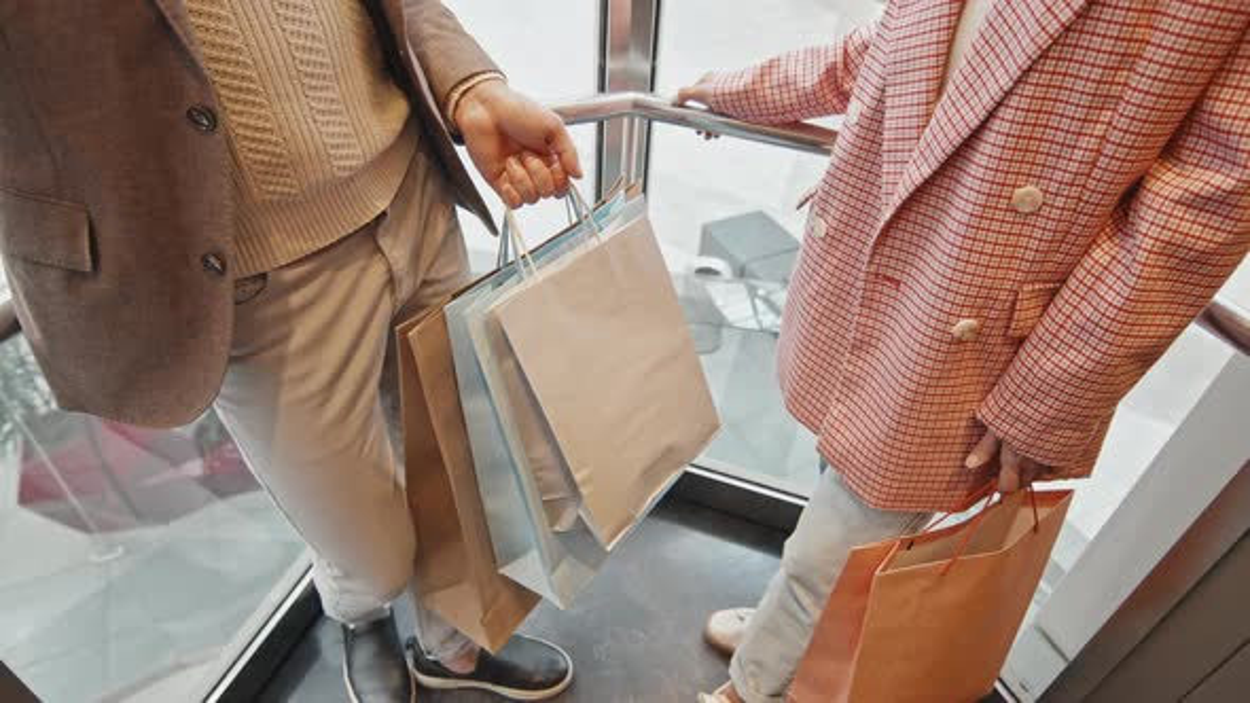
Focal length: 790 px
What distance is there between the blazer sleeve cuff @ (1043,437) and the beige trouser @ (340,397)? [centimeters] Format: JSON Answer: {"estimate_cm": 79.2}
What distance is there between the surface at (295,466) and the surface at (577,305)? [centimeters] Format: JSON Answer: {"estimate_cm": 39.3}
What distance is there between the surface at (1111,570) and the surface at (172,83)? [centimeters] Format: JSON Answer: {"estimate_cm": 141.0}
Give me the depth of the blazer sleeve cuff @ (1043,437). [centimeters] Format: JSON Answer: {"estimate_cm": 83.2}
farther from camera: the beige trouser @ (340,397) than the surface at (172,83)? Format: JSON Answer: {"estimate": true}
